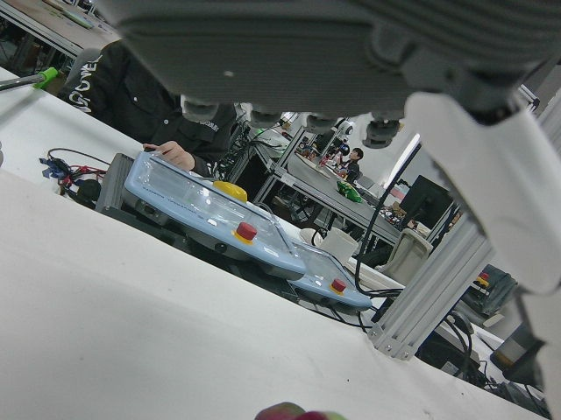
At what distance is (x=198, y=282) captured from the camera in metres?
0.431

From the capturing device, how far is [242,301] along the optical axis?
45.3 cm

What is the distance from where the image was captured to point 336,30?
78 millimetres

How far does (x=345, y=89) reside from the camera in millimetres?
93

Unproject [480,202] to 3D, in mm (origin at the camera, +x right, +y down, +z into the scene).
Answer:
(41, -1, 83)

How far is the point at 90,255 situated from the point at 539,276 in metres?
0.356

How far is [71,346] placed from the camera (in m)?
0.268

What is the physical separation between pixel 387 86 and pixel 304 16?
0.025m

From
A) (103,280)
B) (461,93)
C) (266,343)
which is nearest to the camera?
(461,93)

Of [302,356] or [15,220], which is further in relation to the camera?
[302,356]

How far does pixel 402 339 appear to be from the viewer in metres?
0.596

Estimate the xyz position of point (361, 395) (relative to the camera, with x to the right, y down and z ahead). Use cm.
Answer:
(9.0, 21.2, 45.6)

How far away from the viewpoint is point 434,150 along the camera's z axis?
8.6cm

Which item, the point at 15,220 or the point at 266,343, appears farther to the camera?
the point at 266,343

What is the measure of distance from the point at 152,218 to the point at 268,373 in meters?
0.266

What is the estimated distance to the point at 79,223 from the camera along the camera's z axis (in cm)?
38.8

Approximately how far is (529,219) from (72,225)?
38.8cm

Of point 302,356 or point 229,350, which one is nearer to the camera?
point 229,350

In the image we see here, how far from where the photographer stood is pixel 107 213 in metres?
0.489

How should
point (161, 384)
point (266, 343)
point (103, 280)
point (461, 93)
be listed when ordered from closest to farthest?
point (461, 93) < point (161, 384) < point (103, 280) < point (266, 343)

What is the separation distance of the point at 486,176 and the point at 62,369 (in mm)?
267

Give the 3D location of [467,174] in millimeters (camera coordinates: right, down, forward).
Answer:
(38, -7, 83)
